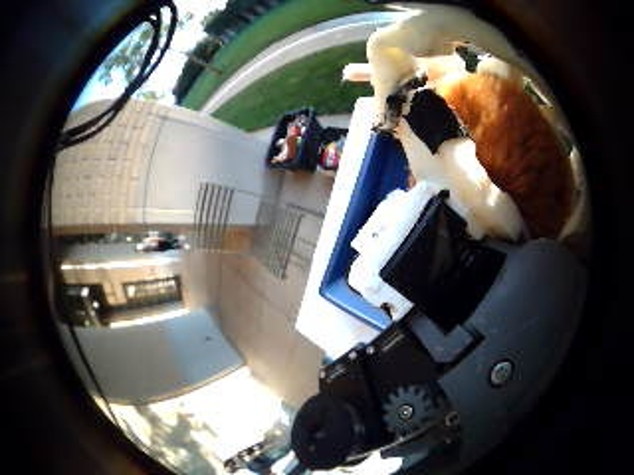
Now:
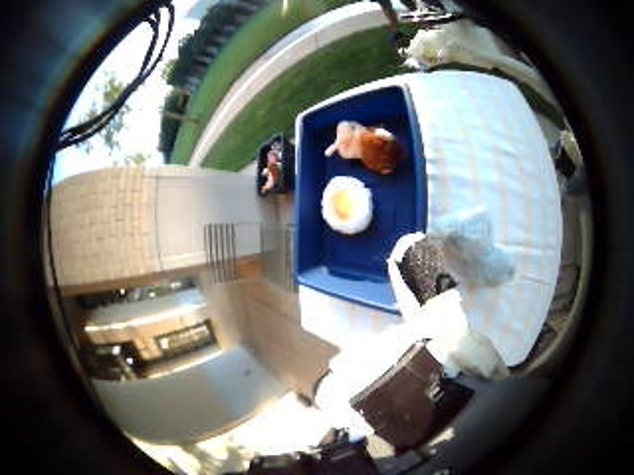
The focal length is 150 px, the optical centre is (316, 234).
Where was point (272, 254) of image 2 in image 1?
[264, 229]
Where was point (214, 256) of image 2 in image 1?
[204, 218]
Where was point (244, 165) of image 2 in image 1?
[259, 128]
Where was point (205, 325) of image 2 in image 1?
[173, 280]
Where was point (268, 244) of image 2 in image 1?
[263, 218]
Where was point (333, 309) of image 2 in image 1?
[339, 322]
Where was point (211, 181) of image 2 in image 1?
[219, 135]
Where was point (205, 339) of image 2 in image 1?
[171, 294]
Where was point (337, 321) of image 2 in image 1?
[339, 334]
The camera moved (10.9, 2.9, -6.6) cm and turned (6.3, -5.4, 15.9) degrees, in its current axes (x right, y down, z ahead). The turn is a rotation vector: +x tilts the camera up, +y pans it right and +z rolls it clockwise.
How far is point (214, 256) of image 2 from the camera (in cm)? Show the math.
In image 1: (204, 218)
Lens distortion: too large to triangulate
Depth: about 105.7 cm
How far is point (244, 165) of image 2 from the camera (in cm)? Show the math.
In image 1: (259, 128)
Lens distortion: too large to triangulate
Depth: about 215.5 cm
